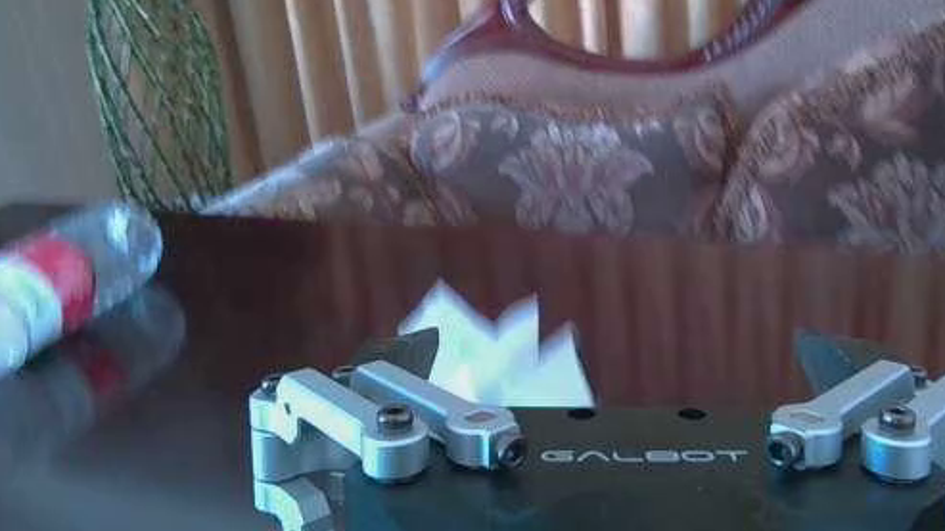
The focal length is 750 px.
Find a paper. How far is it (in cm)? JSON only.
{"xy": [489, 361], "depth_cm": 36.4}
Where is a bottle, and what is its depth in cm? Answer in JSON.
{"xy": [64, 275], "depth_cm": 46.0}
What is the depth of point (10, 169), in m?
2.43
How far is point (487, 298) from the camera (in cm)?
47.7
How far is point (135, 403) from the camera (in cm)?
40.4
